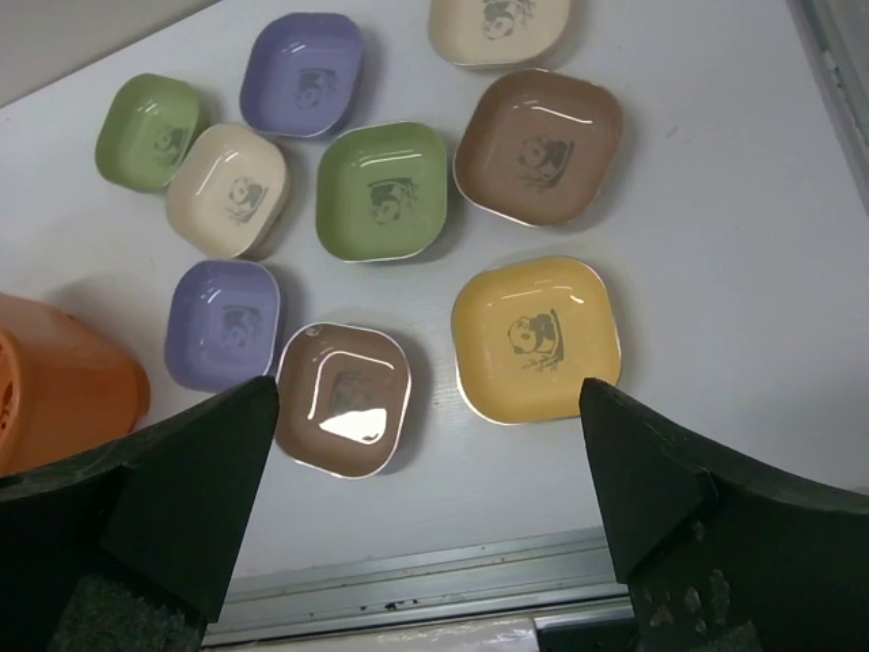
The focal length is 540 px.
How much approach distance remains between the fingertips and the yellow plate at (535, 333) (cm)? Still 23.6 cm.
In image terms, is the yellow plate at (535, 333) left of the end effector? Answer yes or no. No.
